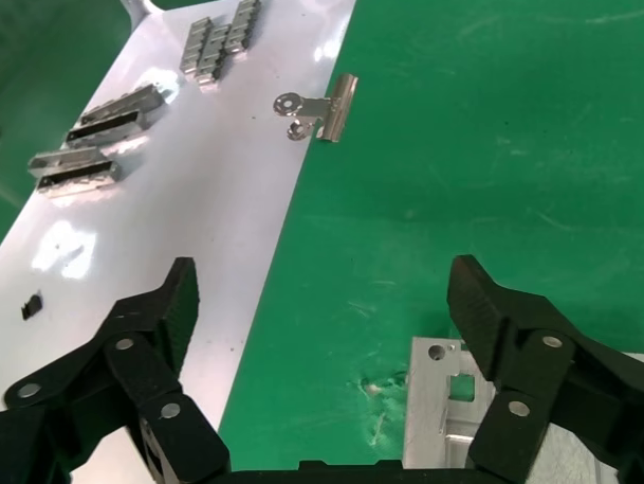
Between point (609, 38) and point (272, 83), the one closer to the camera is point (609, 38).
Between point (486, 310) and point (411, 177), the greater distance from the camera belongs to point (411, 177).
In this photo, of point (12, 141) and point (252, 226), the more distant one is point (12, 141).
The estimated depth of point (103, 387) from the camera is 10.1 cm.
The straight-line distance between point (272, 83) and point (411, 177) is 35.8 cm.
